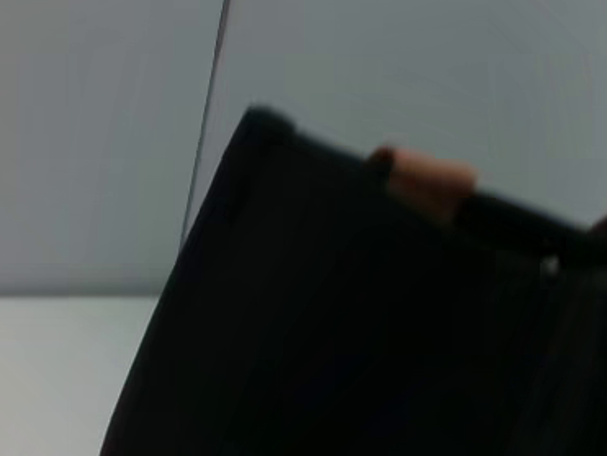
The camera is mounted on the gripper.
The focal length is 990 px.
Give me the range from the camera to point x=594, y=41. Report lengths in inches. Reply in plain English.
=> The estimated depth of point x=594, y=41 from the camera is 28.9 inches.
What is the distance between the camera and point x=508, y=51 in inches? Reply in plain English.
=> From the viewpoint of this photo, point x=508, y=51 is 27.7 inches away.
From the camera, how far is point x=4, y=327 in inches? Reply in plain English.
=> The distance from the camera to point x=4, y=327 is 22.3 inches.
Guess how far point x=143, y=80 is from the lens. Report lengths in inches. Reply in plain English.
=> Along the camera's viewing axis, point x=143, y=80 is 23.9 inches out.
